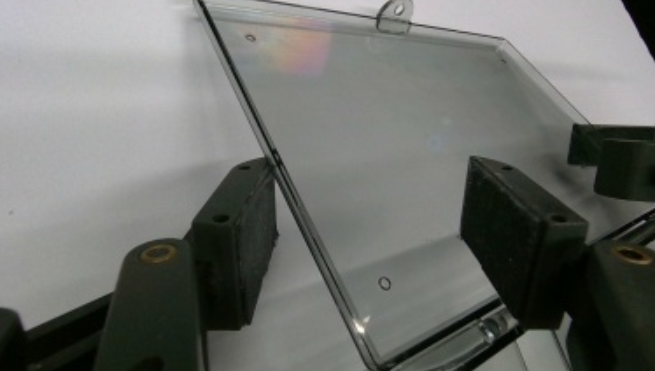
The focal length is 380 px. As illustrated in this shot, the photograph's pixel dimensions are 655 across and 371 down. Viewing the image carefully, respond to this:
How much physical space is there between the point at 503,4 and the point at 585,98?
95 mm

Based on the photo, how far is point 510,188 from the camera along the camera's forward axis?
7.9 cm

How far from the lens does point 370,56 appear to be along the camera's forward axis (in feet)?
0.535

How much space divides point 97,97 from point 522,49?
24.6 cm

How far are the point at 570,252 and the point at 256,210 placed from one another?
6.1cm

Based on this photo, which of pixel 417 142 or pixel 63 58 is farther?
pixel 417 142

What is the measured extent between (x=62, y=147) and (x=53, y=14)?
0.128 ft

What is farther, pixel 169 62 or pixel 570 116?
pixel 570 116

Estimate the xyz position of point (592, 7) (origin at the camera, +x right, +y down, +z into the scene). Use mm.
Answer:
(258, -173, 355)

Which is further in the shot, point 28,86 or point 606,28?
point 606,28

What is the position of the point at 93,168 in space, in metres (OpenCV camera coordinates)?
(-0.058, -0.004, 0.098)

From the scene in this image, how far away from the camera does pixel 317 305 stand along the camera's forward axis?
114 millimetres

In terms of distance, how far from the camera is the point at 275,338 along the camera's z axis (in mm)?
105

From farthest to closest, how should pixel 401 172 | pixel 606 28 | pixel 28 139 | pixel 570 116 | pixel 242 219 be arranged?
pixel 606 28 → pixel 570 116 → pixel 401 172 → pixel 28 139 → pixel 242 219

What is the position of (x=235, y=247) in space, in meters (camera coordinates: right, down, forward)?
(-0.016, 0.011, 0.067)

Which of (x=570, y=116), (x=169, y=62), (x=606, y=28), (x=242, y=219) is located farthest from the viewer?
(x=606, y=28)

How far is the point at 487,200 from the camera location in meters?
0.086

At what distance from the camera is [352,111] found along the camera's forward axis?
148 millimetres

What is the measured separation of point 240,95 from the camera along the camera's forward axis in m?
0.115

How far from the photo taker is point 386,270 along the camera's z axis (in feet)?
0.396

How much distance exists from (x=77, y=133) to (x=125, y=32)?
35 mm

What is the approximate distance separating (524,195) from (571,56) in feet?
0.902

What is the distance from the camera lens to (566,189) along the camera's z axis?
203mm
